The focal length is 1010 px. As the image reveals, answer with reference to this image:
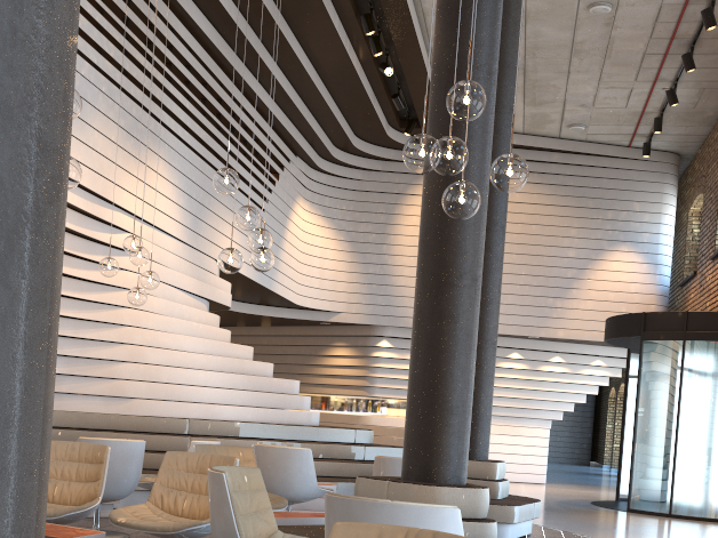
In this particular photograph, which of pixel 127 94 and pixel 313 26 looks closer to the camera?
pixel 127 94

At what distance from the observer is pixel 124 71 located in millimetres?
9842

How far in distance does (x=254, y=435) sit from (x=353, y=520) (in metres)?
7.29

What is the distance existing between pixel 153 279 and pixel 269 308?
9177mm

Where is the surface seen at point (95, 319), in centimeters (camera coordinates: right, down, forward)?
(-255, 48, 971)

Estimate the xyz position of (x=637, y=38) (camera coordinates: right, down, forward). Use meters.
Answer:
(3.54, -2.88, 13.80)

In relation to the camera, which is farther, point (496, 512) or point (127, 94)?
point (127, 94)

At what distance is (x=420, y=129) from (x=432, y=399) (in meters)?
12.4

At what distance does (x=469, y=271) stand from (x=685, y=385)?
8898mm

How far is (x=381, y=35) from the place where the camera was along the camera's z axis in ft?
45.8

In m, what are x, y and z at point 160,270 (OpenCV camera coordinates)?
(-2.10, 0.01, 10.73)

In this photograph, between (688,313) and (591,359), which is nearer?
(688,313)

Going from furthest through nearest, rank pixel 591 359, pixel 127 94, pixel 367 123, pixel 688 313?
1. pixel 591 359
2. pixel 367 123
3. pixel 688 313
4. pixel 127 94

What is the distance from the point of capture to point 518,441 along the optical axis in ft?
63.8

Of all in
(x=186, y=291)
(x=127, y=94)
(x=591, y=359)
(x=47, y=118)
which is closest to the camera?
(x=47, y=118)

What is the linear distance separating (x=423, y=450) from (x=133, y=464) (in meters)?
2.78

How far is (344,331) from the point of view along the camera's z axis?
18.6 m

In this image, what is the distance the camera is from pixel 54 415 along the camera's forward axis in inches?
377

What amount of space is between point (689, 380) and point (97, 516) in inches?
351

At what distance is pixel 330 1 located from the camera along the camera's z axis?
12.6 meters

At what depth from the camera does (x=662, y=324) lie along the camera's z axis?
1404 cm

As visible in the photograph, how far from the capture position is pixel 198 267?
1201 centimetres

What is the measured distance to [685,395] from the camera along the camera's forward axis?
1365 centimetres
